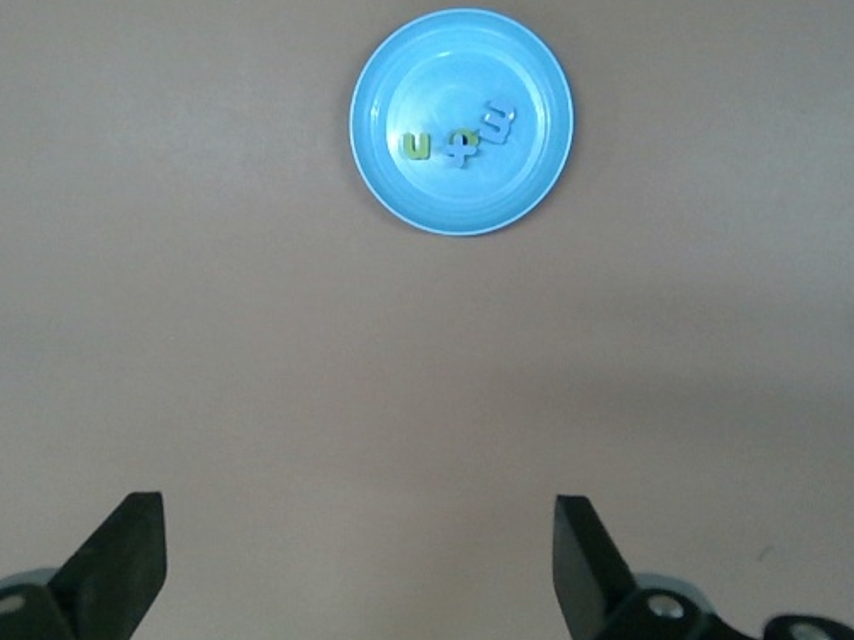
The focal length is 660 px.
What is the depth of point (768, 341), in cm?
61.5
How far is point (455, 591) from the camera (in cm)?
67.0
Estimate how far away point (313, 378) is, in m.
0.656
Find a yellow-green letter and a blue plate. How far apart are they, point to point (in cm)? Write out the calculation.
Yellow-green letter: pixel (419, 145), depth ≈ 61.3 cm
Blue plate: pixel (439, 63), depth ≈ 60.2 cm
Difference in the image plane ≈ 7.5 cm
Depth difference = 61.3 − 60.2 = 1.1 cm
Distance = √(difference in the image plane² + depth difference²) = √(7.5² + 1.1²) = 7.6 cm
